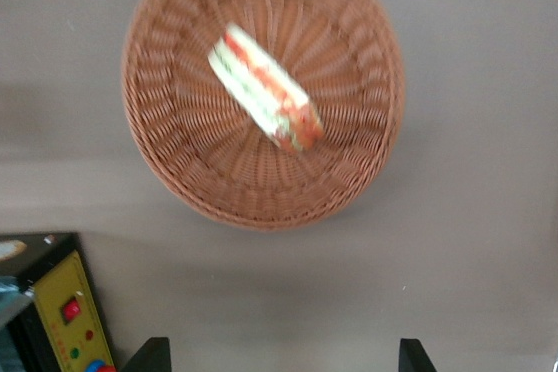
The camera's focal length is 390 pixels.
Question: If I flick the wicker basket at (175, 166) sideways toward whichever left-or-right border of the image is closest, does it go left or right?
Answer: left

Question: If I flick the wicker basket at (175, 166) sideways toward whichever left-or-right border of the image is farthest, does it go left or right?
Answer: right

